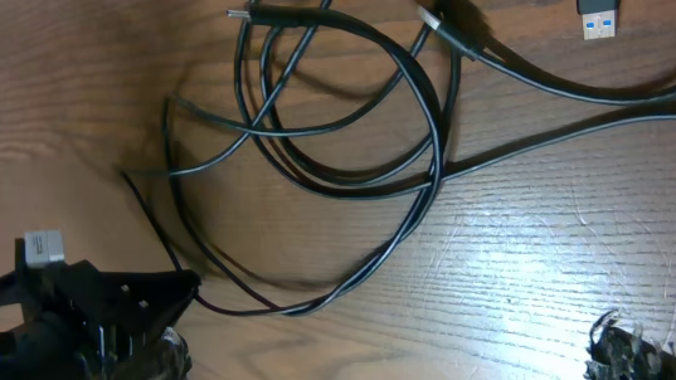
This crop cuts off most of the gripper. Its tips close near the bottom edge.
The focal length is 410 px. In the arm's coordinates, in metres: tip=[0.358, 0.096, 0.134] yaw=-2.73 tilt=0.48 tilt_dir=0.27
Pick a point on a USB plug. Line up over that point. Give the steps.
USB plug: pixel (602, 24)
Where the gripper would land: (503, 204)
Gap right in the image ≈ 0.032 m
Gap up in the image ≈ 0.084 m
Image right, in the arm's axes = (cos(yaw), sin(yaw)) = (cos(-2.73), sin(-2.73)) = (-0.916, -0.400)
Image up, in the arm's axes = (-sin(yaw), cos(yaw)) = (0.400, -0.916)
Move = gap right · image right + gap up · image up = 0.032 · (-0.916, -0.400) + 0.084 · (0.400, -0.916) = (0.004, -0.090) m
Goal = tip + move = (0.358, 0.096) + (0.004, -0.090) = (0.362, 0.006) m
Length of the move = √(0.004² + (-0.090)²) = 0.090 m
Lined up before moving (within 0.02 m)? 0.090 ≥ 0.02, so no
